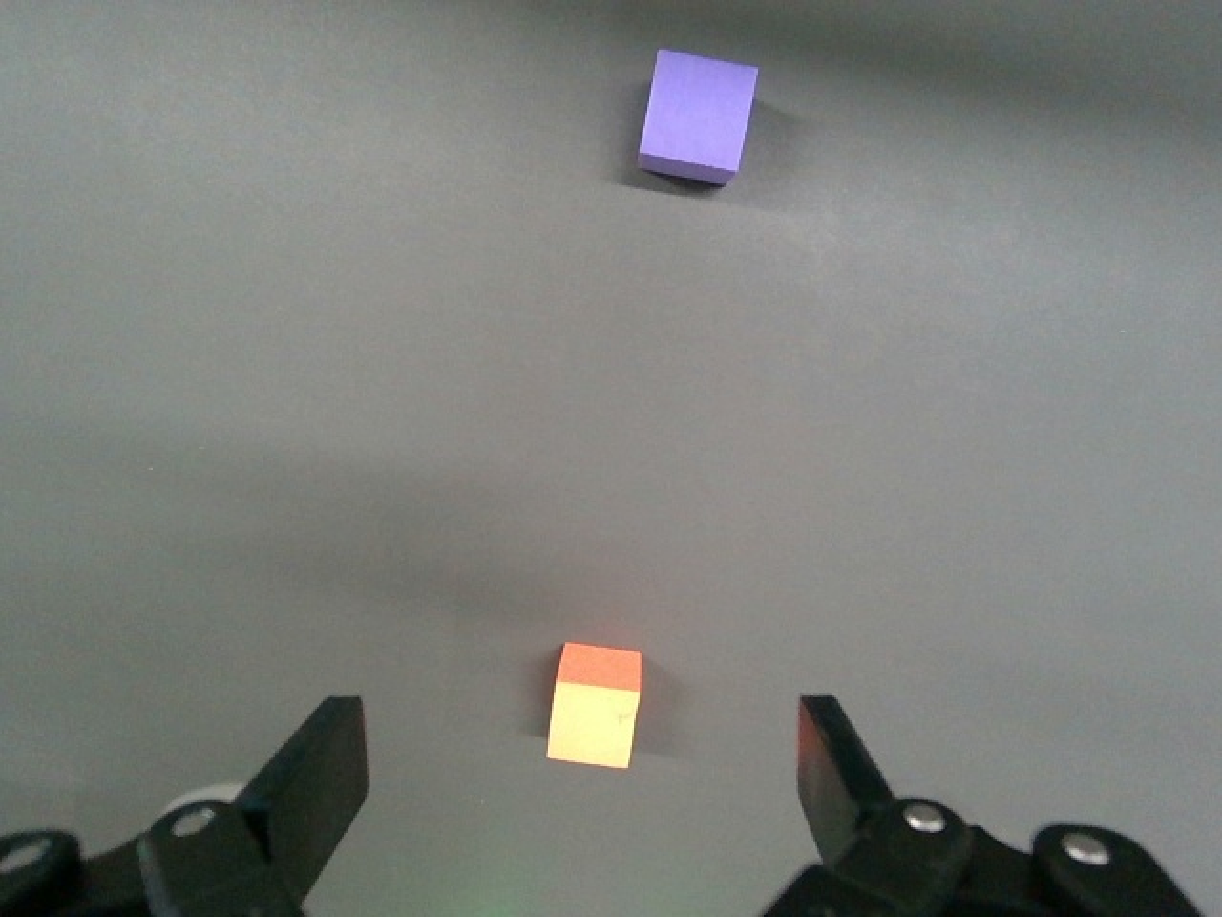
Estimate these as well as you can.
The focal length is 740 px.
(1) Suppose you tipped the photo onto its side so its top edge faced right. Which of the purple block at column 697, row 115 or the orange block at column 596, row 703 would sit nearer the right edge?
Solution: the purple block
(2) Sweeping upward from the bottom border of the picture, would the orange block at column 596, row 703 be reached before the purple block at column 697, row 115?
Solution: yes
